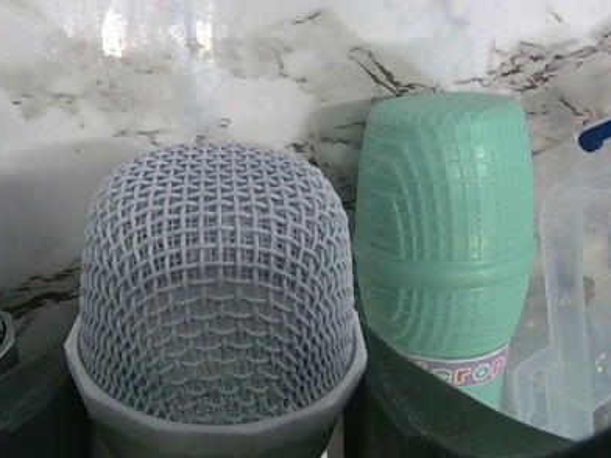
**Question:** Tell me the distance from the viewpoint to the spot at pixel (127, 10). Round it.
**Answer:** roughly 0.14 metres

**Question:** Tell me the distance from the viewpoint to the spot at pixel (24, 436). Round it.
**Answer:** roughly 0.07 metres

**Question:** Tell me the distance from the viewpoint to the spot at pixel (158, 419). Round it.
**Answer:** roughly 0.09 metres

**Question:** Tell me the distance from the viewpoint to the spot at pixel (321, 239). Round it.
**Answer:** roughly 0.10 metres

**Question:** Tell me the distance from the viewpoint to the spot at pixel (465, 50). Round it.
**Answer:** roughly 0.18 metres

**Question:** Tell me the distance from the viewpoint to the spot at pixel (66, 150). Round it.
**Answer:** roughly 0.14 metres

